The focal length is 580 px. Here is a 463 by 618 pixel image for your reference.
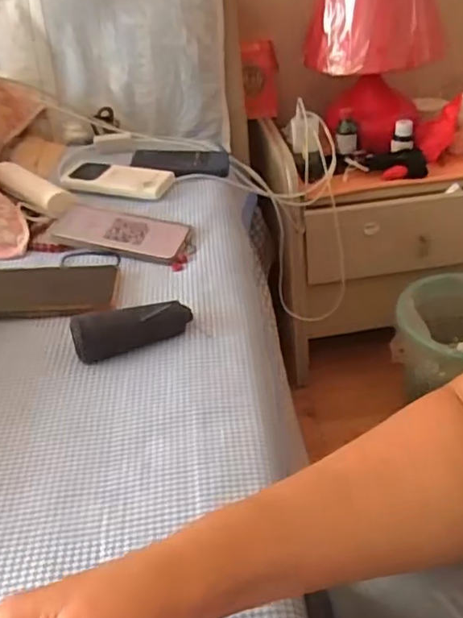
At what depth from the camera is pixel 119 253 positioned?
27.40 inches

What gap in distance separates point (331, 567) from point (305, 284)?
77.3cm

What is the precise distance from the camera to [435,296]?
1.052 metres

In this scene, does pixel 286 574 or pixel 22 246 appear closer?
pixel 286 574

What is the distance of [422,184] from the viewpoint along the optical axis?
1006mm

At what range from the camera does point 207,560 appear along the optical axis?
28.3 cm

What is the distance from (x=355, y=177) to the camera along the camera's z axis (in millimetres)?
1016

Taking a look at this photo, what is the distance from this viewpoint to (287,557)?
0.302m

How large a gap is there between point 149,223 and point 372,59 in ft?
1.766

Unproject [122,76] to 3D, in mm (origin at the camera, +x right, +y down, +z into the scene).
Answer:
(-173, -377, 977)

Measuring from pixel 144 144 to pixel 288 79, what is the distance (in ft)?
1.533

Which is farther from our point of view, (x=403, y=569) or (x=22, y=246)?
(x=22, y=246)

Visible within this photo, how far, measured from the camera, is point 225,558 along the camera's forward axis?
288 millimetres

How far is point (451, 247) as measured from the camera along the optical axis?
106.4cm

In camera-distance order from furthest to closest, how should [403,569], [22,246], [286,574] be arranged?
[22,246] → [403,569] → [286,574]

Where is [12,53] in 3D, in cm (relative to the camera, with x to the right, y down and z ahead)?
(-33.5, -39.3, 94.2)

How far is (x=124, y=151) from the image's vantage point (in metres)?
0.945

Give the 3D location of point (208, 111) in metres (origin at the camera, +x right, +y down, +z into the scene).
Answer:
(-0.035, -0.338, 1.022)

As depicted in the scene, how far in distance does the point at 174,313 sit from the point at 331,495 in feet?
0.951

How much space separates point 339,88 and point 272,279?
0.475 metres

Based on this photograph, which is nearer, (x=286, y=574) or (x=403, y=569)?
(x=286, y=574)

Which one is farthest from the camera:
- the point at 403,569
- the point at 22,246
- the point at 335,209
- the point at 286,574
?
the point at 335,209

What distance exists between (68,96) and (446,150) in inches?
26.15
